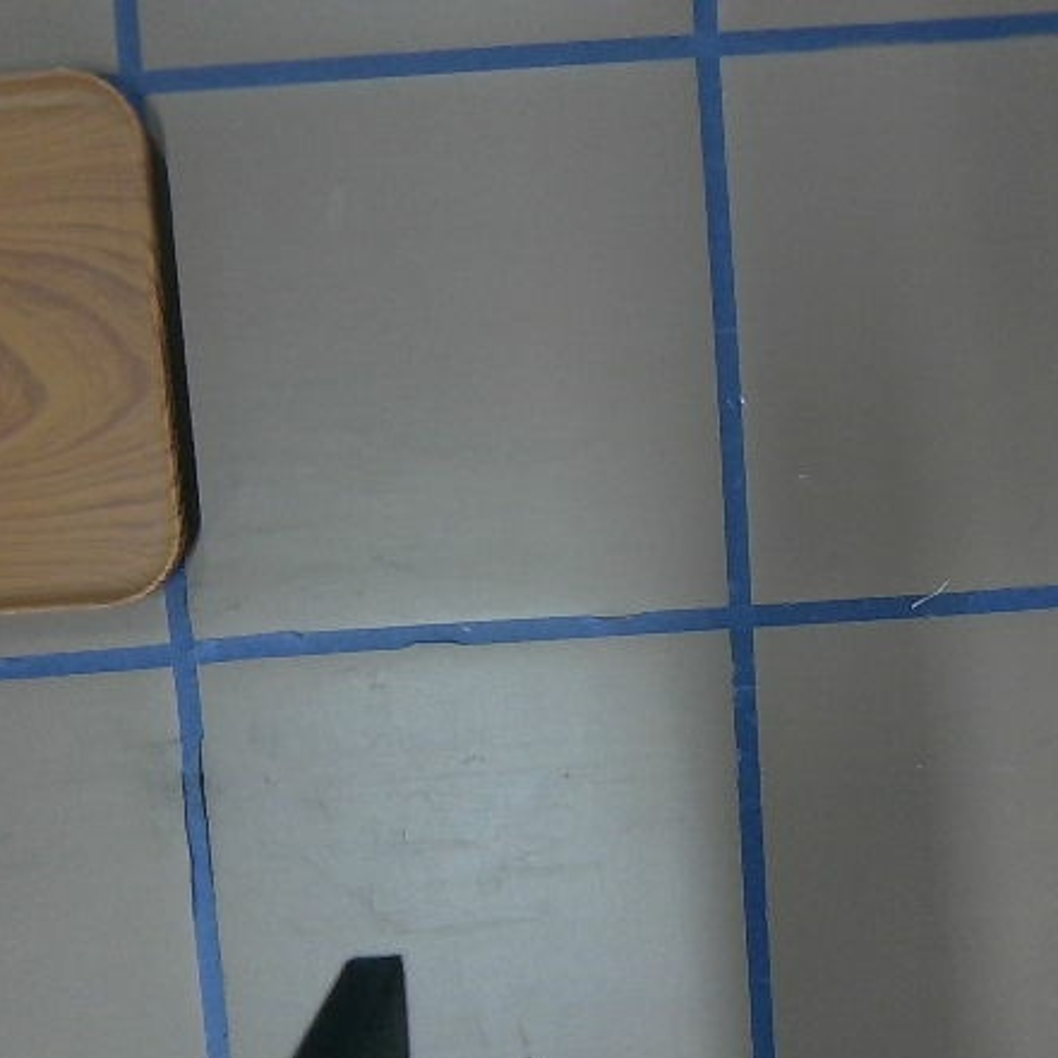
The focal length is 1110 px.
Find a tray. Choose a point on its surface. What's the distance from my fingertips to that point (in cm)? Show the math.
Where the fingertips would meet: at (737, 978), depth ≈ 16.0 cm
Tray: at (10, 339), depth ≈ 46.6 cm
Ahead = object depth − fingertip depth = 46.6 − 16.0 = 30.6 cm
Right of the fingertips ≈ -28.4 cm
Down from the fingertips ≈ -15.7 cm
Total distance = √(ahead² + right² + down²) = √(30.6² + (-28.4)² + (-15.7)²) = 44.6 cm
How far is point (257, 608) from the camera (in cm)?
47.7
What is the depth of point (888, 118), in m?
0.46
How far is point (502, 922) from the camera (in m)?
0.49
